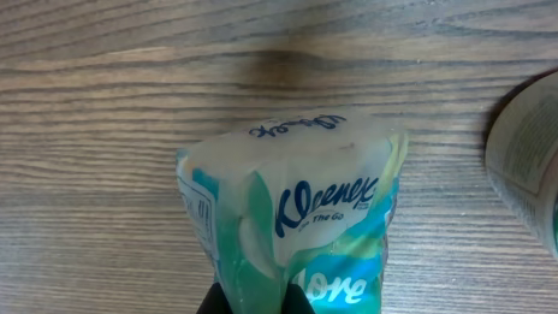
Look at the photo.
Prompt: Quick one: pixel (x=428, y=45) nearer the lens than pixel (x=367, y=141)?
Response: no

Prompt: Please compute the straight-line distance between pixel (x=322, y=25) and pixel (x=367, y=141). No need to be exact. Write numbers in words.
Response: ten centimetres

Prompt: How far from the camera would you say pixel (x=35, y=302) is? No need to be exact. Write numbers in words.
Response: twenty-five centimetres

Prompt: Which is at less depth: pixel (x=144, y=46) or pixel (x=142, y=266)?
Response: pixel (x=144, y=46)

